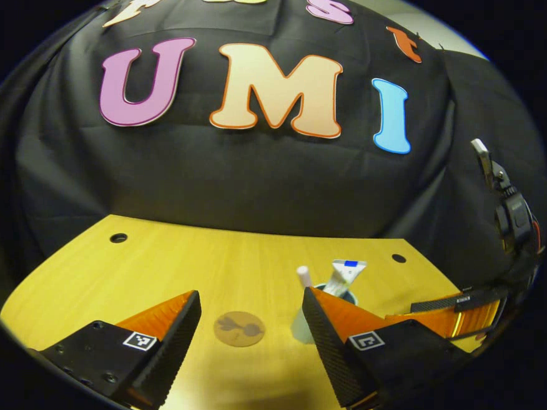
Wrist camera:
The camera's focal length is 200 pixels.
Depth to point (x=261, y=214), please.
approximately 0.560 metres
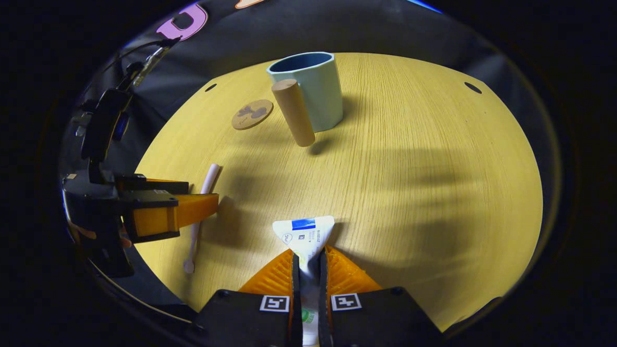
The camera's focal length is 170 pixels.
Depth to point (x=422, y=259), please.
approximately 0.102 metres
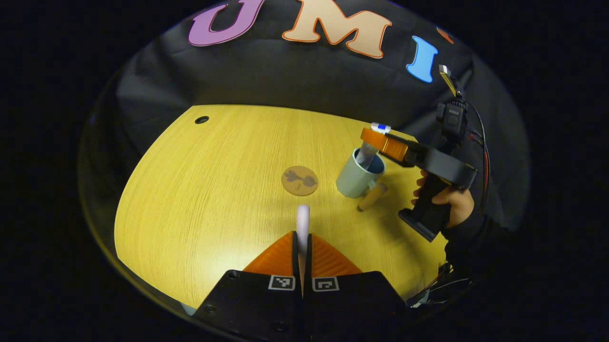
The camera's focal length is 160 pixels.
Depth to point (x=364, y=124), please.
approximately 0.565 metres
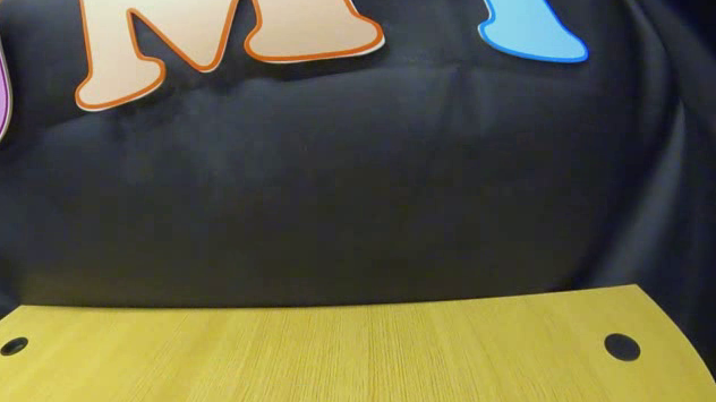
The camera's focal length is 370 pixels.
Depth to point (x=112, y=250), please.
approximately 0.401 metres
